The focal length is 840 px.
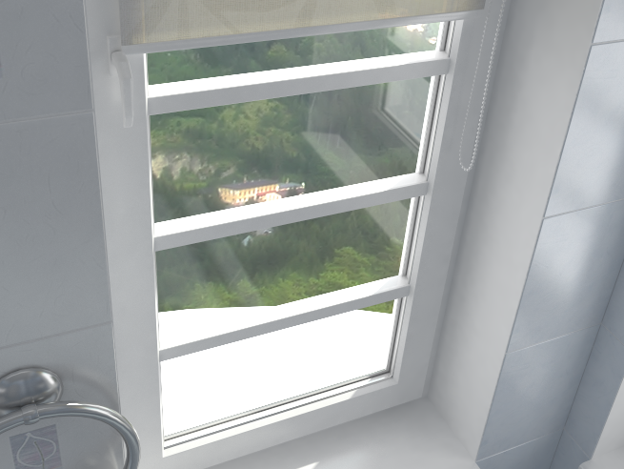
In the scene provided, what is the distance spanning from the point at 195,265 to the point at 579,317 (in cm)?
80

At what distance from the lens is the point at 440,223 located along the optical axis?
1661mm

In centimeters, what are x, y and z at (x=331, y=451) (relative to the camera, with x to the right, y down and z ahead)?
(4, 48, 188)

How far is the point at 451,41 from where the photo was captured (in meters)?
1.43

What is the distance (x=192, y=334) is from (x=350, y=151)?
0.44 meters

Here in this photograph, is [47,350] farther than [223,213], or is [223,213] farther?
[223,213]

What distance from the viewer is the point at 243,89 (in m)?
1.31

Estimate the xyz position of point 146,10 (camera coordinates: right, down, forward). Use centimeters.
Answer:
(-22, -30, 114)

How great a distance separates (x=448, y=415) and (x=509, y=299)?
1.44 ft

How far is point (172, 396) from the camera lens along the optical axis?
1641mm

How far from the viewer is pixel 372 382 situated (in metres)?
1.89

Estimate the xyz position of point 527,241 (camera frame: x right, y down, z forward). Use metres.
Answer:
(0.40, 0.01, 1.54)

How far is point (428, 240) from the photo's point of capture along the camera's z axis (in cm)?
167

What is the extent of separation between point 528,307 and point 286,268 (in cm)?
48

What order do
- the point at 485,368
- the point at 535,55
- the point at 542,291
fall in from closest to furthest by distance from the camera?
1. the point at 535,55
2. the point at 542,291
3. the point at 485,368

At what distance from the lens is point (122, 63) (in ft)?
3.78

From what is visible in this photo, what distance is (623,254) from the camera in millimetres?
1662

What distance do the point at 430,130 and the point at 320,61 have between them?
11.3 inches

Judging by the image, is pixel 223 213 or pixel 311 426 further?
pixel 311 426

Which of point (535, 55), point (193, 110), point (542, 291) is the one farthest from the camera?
point (542, 291)

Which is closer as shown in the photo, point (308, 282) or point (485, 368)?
point (308, 282)

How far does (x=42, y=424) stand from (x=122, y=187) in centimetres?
37

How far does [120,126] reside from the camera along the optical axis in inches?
49.0
